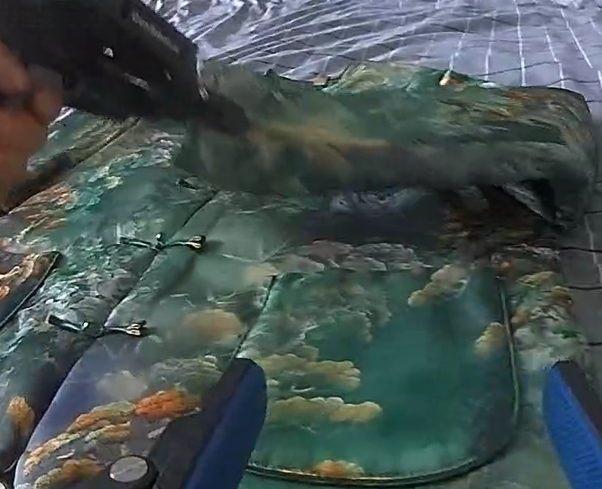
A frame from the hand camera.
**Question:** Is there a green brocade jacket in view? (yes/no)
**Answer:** yes

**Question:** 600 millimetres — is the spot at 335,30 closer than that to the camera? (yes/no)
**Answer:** no

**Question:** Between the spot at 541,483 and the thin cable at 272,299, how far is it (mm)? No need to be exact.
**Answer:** I don't see any thin cable in this image.

